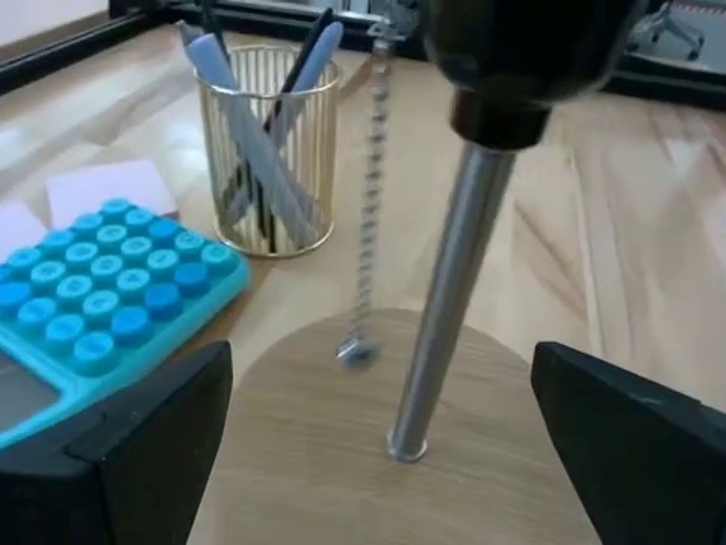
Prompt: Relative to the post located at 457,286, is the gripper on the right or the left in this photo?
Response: left

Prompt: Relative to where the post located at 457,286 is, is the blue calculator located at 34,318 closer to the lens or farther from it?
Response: farther

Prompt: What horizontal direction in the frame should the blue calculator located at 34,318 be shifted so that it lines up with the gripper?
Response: right

